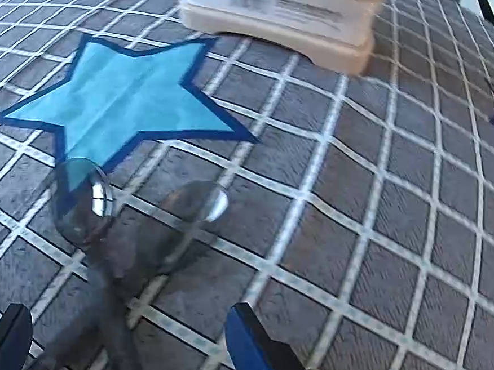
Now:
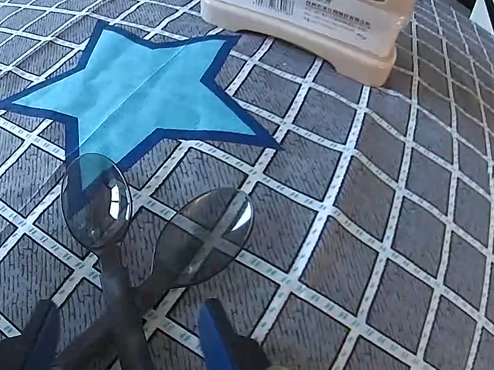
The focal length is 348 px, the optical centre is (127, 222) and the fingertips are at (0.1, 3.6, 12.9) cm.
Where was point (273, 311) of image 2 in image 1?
[252, 295]
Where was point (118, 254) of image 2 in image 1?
[103, 249]
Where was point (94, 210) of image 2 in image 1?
[80, 210]
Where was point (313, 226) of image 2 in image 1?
[290, 212]
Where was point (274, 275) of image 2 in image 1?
[252, 261]
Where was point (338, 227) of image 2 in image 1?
[316, 212]
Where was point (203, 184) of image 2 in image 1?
[183, 180]
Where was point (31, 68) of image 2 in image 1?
[22, 83]
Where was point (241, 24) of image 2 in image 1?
[219, 26]
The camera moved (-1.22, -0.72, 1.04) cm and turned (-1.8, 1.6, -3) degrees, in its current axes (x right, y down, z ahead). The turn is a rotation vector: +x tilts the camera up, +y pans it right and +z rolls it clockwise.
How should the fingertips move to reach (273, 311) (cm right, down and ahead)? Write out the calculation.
Same point in image 1: (252, 295)
Lens distortion: too large to triangulate
Estimated depth ≈ 13.1 cm
Right of the camera ≈ 6.0 cm
Down from the camera ≈ 3.6 cm
From the fingertips = (right, down, depth) - fingertips = (6.0, 3.6, 13.1) - (0.1, 3.6, 12.9) = (5.9, 0.0, 0.2) cm
If I closed now, would that point be between the fingertips? no
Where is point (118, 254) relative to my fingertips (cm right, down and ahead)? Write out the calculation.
Same point in image 1: (103, 249)
Lens distortion: small
Without the rotation = (103, 249) rotated by (1.8, -1.6, 3) degrees = (92, 237)
Disparity in x = 92 - 118 = -26 px
Pixels from centre = 92 - 127 = -35 px
Depth = (focal length * move right - pixels from centre * move ahead) / disparity = (348 * (-1.22) - (-35) * 1.04) / (-26) = (-424.56 - (-36.4)) / (-26) = -388.16 / (-26) = 14.9 cm
Right of the camera = (x - centre x) * depth / focal length = (118 - 127) * 14.9 / 348 = -0.4 cm
Down from the camera = (y - centre y) * depth / focal length = (254 - 222) * 14.9 / 348 = 1.4 cm
From the fingertips = (right, down, depth) - fingertips = (-0.4, 1.4, 14.9) - (0.1, 3.6, 12.9) = (-0.5, -2.2, 2.0) cm
If I closed now, would that point be between the fingertips? no
